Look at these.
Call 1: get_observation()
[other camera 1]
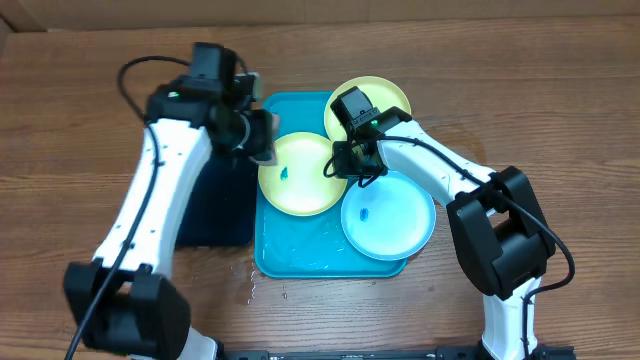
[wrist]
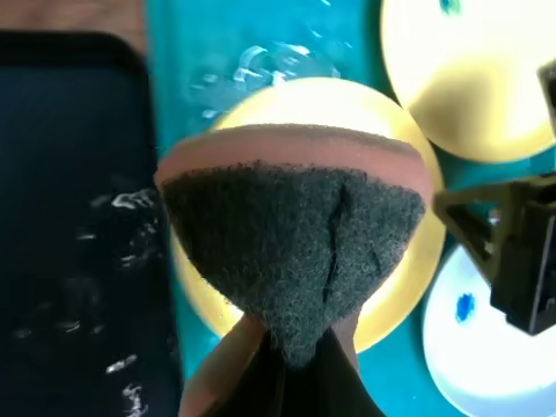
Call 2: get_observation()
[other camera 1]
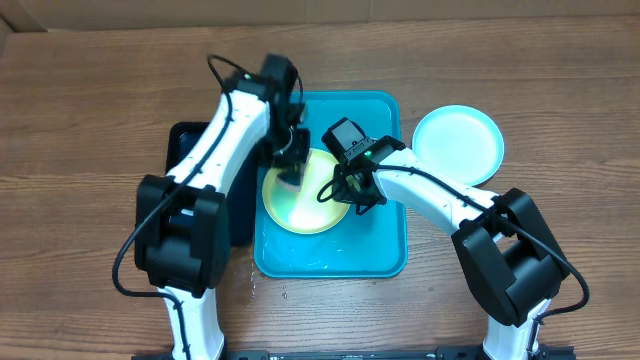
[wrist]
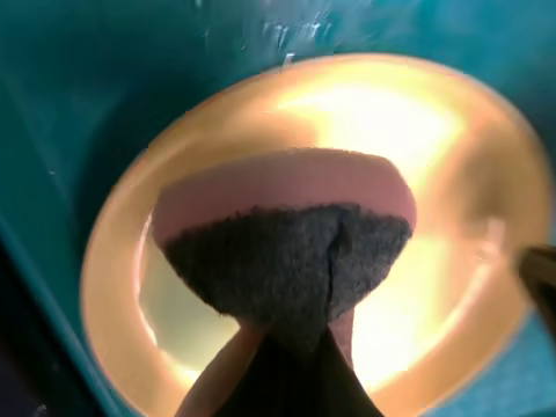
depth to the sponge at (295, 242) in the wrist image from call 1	0.070 metres
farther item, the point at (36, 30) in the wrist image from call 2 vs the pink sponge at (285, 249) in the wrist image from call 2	The point at (36, 30) in the wrist image from call 2
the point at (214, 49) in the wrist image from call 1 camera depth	0.237 metres
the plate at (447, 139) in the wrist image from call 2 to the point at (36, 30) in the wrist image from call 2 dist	0.145 metres
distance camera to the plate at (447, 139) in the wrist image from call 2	0.148 metres
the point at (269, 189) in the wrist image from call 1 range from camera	0.066 metres
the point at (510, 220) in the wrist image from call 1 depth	0.186 metres
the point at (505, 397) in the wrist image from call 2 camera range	0.237 metres
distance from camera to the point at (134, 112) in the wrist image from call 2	0.126 metres
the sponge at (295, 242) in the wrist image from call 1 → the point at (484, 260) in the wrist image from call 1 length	0.190 metres
